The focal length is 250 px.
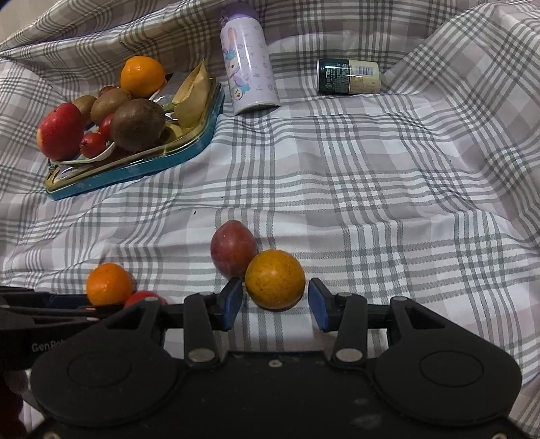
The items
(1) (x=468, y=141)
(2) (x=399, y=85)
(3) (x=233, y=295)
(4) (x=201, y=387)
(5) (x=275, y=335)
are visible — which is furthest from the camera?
(2) (x=399, y=85)

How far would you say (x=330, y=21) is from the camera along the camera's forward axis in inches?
10.64

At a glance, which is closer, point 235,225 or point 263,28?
point 235,225

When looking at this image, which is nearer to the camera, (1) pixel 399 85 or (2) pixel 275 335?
(2) pixel 275 335

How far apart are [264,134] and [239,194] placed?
93mm

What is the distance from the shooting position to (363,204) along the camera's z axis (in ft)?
0.682

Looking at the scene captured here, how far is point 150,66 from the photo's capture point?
268mm

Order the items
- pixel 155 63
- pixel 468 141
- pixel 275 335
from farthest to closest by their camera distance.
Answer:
pixel 155 63 > pixel 468 141 > pixel 275 335

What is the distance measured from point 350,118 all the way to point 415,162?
0.096 m

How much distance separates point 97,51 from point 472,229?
55.7cm

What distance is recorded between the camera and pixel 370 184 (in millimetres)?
220

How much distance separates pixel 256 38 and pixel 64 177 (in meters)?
0.319

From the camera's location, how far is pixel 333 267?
177 mm

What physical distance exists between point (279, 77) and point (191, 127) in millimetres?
185

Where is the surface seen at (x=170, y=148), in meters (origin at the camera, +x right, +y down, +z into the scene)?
(-0.116, -0.082, 0.251)

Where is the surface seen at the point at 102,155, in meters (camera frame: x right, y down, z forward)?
(-0.204, -0.079, 0.235)

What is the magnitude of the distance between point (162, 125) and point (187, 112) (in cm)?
3.6

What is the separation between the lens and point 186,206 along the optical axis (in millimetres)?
222

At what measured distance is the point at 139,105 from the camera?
0.703ft

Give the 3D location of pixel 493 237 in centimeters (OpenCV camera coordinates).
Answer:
(18.3, 1.2, 15.4)

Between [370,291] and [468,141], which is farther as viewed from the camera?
[468,141]

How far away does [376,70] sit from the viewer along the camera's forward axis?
0.961 feet

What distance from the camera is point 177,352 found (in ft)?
0.468
